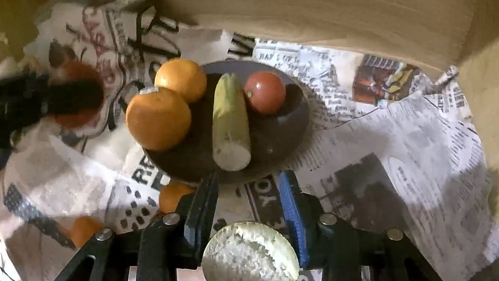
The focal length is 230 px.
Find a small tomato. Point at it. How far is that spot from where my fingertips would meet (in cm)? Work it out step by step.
Where the fingertips would meet: pixel (248, 184), depth ≈ 12.9 cm
Small tomato: pixel (266, 92), depth ≈ 23.4 cm
Ahead = object depth - fingertip depth = 23.4 - 12.9 = 10.5 cm
Right of the fingertips ≈ 1.9 cm
Down from the fingertips ≈ -6.7 cm
Distance = √(ahead² + right² + down²) = √(10.5² + 1.9² + (-6.7)²) = 12.6 cm
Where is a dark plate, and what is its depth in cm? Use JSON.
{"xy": [286, 136], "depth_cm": 23.0}
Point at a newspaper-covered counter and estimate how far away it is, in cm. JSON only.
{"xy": [417, 136], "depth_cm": 22.7}
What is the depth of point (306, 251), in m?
0.066
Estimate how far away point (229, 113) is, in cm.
21.1
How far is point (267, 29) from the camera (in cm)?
32.7
